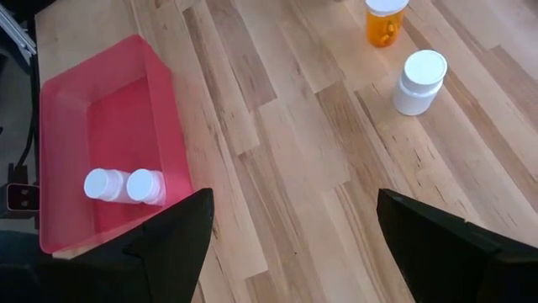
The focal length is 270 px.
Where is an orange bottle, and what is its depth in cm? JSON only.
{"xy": [387, 30], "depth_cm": 30.9}
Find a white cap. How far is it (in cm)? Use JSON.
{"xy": [426, 66], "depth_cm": 24.6}
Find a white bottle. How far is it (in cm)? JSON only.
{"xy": [419, 85], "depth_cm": 24.8}
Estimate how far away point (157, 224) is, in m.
0.07
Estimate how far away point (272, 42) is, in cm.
38.7
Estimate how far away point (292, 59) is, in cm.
37.0
